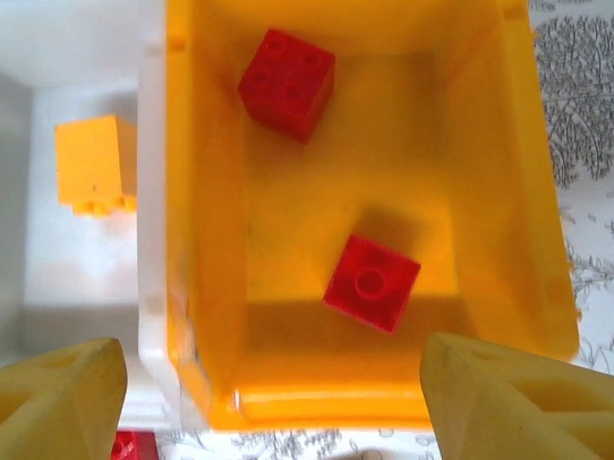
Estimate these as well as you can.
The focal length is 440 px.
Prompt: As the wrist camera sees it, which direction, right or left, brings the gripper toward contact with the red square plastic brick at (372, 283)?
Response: right

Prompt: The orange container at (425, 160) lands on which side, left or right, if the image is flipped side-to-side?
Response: left

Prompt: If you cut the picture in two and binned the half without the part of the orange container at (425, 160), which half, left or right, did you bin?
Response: left

